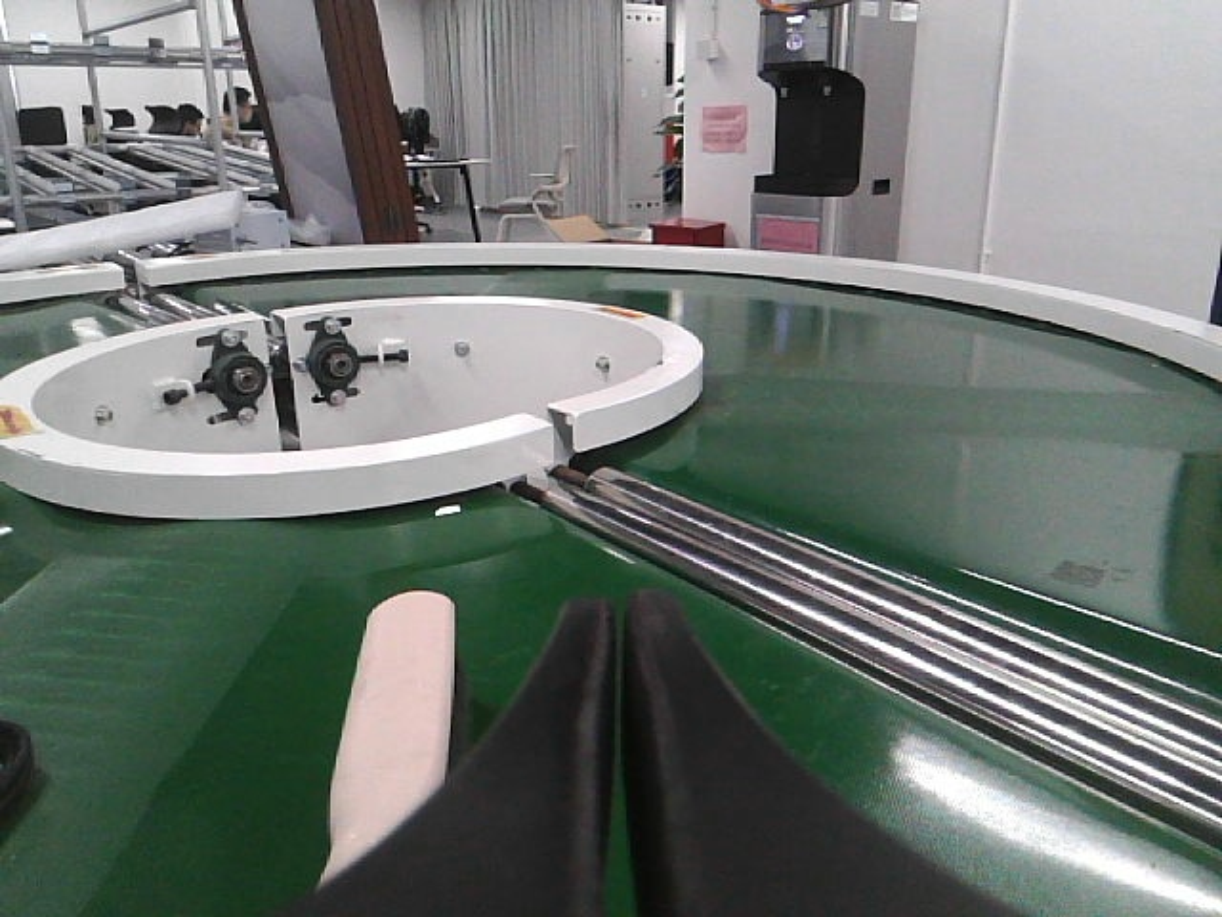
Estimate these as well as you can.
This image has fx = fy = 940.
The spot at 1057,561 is 0.0 inches above the tabletop.
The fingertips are 7.5 inches off the tabletop.
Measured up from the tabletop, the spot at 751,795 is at 8.0 inches.
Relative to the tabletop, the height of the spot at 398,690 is 2.3 inches.
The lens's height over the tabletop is 10.1 inches.
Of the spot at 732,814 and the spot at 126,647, the spot at 732,814 is higher.
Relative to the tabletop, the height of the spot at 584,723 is 7.9 inches.
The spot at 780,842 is 8.1 inches above the tabletop.
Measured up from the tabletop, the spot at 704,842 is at 8.1 inches.
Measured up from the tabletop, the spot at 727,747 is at 8.0 inches.
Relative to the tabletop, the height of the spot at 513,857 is 8.1 inches.
